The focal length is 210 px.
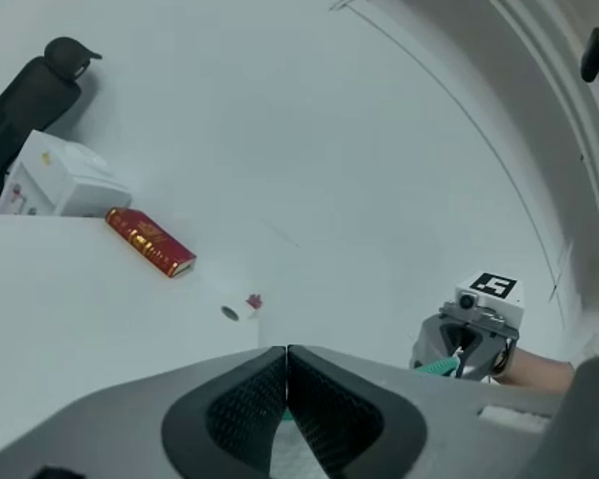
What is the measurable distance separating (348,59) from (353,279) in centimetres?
95.4

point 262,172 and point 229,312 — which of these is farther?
point 262,172

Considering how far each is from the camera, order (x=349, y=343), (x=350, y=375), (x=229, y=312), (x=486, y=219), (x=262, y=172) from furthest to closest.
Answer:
1. (x=486, y=219)
2. (x=349, y=343)
3. (x=262, y=172)
4. (x=229, y=312)
5. (x=350, y=375)

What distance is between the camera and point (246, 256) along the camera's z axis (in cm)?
76.3

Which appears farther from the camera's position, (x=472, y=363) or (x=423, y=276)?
(x=423, y=276)

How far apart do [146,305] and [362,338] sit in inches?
31.71

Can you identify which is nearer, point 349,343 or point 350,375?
point 350,375

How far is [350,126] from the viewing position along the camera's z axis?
80.2 cm

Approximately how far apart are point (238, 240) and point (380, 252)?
1.835 ft

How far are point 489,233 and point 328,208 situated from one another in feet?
3.06

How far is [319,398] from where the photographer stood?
0.08 meters

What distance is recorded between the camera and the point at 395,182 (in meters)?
0.85

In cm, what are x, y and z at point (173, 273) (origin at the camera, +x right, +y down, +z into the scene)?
(-37.1, 10.3, 57.9)

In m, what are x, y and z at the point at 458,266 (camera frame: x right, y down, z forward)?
(0.774, 0.133, 0.930)

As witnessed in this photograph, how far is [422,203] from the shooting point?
2.867ft

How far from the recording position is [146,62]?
642 millimetres

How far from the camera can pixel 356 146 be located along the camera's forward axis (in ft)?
2.66

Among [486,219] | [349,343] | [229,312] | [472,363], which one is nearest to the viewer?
[472,363]

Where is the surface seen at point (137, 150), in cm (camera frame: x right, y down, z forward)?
(-61.4, -34.1, 67.1)

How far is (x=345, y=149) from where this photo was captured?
80.3cm

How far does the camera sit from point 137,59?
2.075 ft

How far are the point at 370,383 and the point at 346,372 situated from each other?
1.4 cm

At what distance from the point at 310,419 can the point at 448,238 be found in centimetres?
107.9
